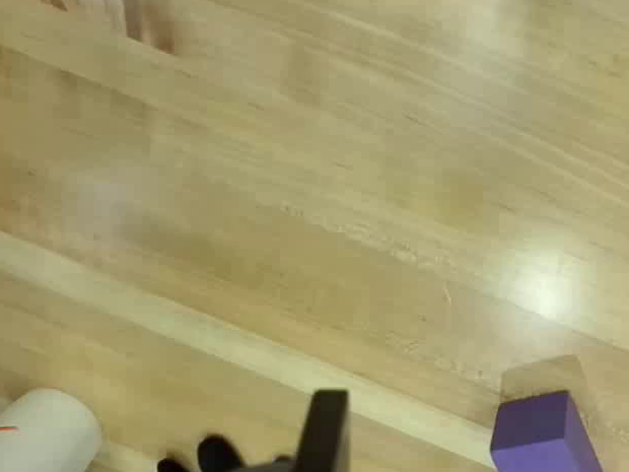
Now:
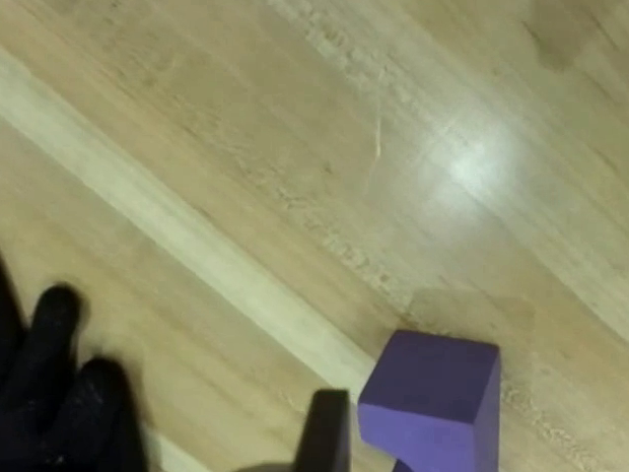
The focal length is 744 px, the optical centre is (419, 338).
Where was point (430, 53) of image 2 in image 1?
[459, 237]
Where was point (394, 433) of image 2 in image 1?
[519, 464]
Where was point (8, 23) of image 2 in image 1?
[223, 306]
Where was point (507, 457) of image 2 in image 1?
[608, 467]
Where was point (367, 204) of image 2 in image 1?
[454, 331]
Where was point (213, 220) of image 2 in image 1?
[366, 376]
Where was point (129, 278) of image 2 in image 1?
hidden
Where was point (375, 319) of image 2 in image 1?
[484, 401]
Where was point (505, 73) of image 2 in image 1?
[503, 232]
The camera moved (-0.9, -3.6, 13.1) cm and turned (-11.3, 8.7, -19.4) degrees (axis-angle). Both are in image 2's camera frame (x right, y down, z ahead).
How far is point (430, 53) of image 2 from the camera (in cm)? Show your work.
Same point in image 1: (459, 237)
Lens distortion: small
Without the rotation = (459, 237) rotated by (11.3, -8.7, 19.4) degrees = (405, 85)
Parallax in y = 85 - 53 = 32 px
Pixels from centre = 85 - 338 = -253 px
Depth = (focal length · move down - pixels from centre · move ahead) / parallax = (744 · (-3.6) - (-253) · 13.1) / 32 = (-2678.4 - (-3314.3)) / 32 = 635.9 / 32 = 19.9 cm
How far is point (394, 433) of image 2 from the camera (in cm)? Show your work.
Same point in image 1: (519, 464)
Lens distortion: small
Without the rotation = (519, 464) rotated by (11.3, -8.7, 19.4) degrees = (384, 325)
Parallax in y = 325 - 433 = -108 px
Pixels from centre = 325 - 338 = -13 px
Depth = (focal length · move down - pixels from centre · move ahead) / parallax = (744 · (-3.6) - (-13) · 13.1) / (-108) = (-2678.4 - (-170.3)) / (-108) = -2508.1 / (-108) = 23.2 cm
